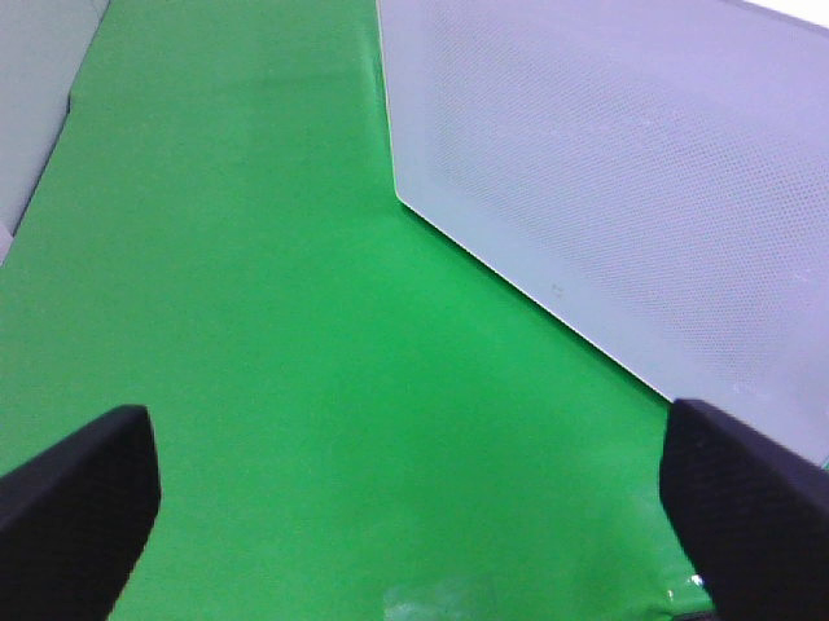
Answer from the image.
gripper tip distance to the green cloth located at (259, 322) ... 38.1 cm
